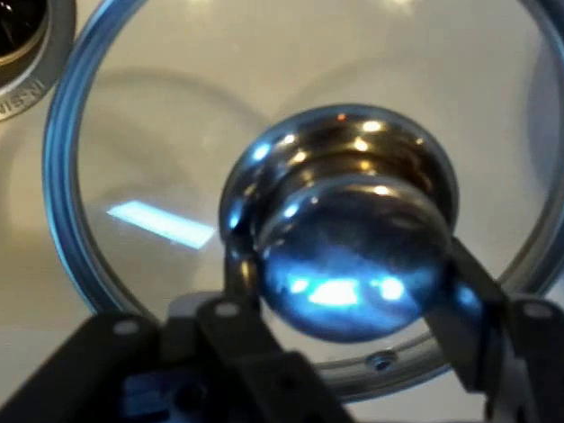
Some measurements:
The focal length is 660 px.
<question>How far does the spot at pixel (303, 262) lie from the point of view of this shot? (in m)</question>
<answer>0.147 m.</answer>
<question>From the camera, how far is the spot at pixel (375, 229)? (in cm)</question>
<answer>14.6 cm.</answer>
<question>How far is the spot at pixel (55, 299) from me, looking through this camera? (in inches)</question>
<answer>13.5 in.</answer>
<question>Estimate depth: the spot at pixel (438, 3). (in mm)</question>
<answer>303 mm.</answer>
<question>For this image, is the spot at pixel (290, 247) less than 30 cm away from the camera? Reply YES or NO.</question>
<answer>YES.</answer>
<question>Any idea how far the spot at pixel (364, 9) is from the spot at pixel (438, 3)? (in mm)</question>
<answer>33 mm.</answer>
